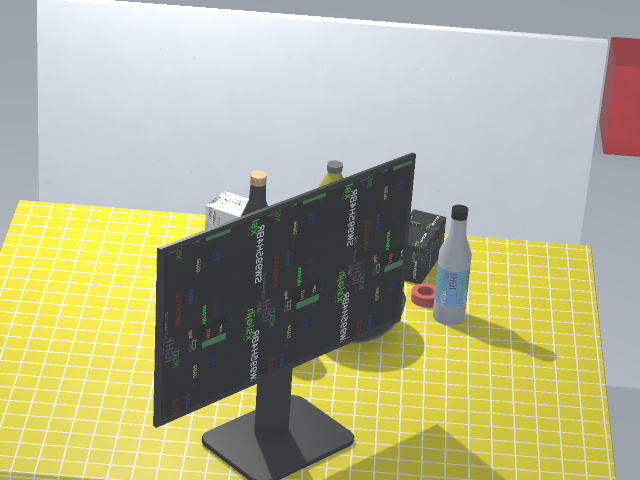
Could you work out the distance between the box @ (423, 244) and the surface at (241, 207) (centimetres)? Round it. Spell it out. Thirty-seven centimetres.
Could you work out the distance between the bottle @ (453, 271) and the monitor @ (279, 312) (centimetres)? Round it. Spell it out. Fifty-four centimetres.
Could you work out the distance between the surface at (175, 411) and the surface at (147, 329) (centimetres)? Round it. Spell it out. Fifty-one centimetres.
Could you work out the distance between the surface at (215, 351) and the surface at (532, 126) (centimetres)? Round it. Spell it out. One hundred twenty-six centimetres.
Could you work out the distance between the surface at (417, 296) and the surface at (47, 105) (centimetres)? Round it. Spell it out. Ninety-seven centimetres.
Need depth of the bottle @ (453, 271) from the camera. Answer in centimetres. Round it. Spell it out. Three hundred seventy-nine centimetres.
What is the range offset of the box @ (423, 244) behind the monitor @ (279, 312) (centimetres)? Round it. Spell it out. Fifty-eight centimetres.
